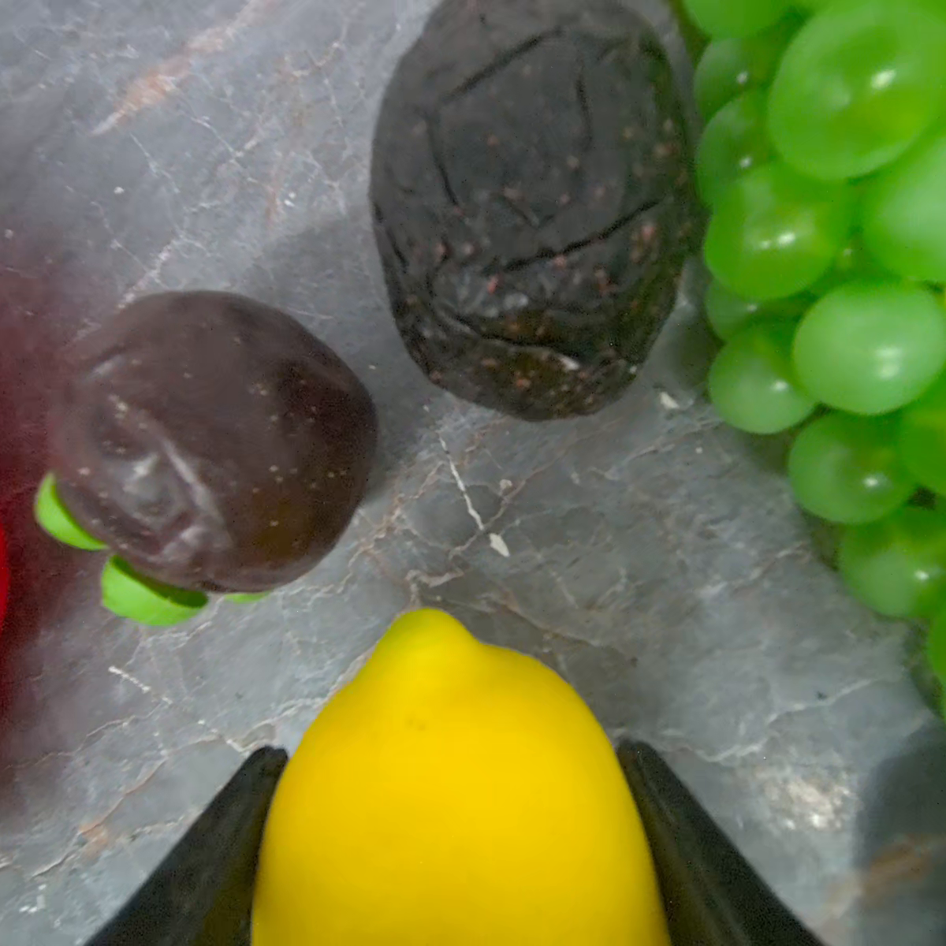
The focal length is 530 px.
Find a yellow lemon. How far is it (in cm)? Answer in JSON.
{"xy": [453, 822], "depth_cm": 6.4}
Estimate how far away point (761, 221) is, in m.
0.076
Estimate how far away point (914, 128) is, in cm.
6.2
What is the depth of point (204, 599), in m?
0.115
